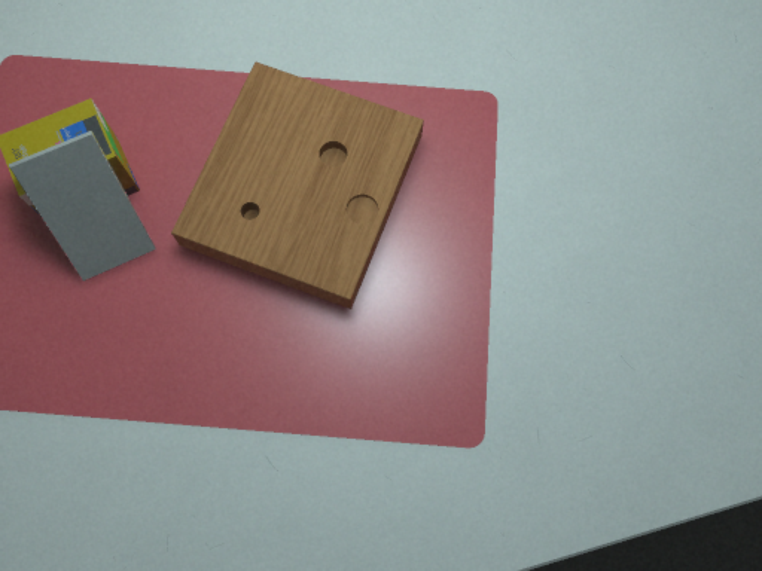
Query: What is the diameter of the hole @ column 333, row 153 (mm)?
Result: 21
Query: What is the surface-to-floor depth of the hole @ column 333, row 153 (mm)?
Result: 12
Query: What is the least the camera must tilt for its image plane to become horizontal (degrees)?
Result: 17
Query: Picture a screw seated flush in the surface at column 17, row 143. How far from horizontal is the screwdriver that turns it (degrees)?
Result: 90
